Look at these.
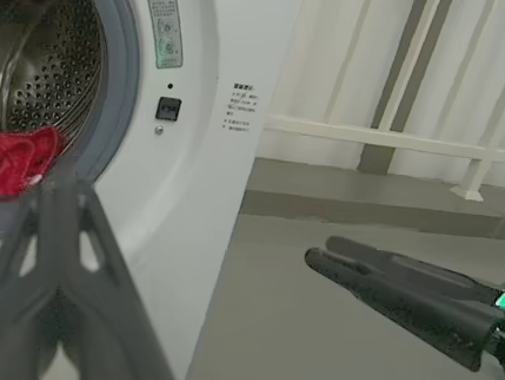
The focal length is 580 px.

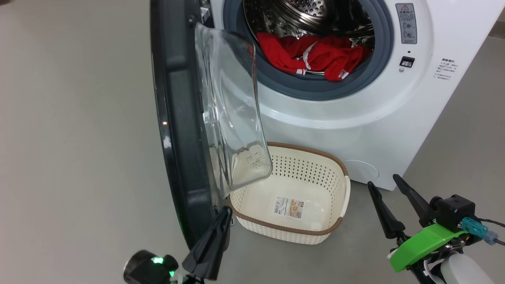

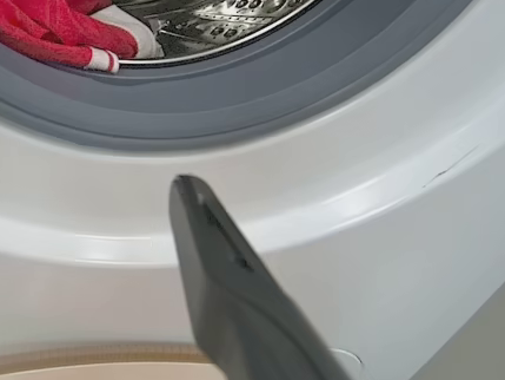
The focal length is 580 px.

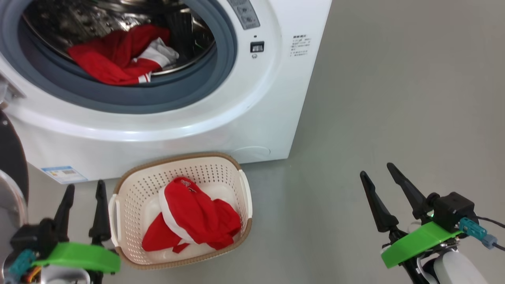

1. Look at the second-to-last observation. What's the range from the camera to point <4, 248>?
Around 0.31m
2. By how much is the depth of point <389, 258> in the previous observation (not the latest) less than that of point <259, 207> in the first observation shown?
1.02m
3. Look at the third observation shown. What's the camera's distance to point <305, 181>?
Around 0.36m
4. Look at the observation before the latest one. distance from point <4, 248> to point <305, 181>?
Around 0.18m
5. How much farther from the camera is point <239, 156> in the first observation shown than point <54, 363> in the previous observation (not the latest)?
0.15m
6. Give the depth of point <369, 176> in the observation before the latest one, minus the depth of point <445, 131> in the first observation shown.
-1.24m
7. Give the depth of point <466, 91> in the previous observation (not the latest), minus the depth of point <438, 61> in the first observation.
-1.22m
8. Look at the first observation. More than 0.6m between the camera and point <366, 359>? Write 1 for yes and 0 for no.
1
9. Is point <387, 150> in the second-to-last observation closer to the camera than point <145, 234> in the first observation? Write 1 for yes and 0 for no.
1
